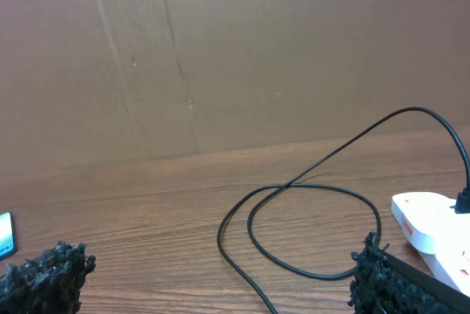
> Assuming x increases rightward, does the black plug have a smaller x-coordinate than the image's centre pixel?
No.
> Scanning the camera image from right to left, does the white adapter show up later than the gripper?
No.
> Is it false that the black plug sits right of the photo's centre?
No.
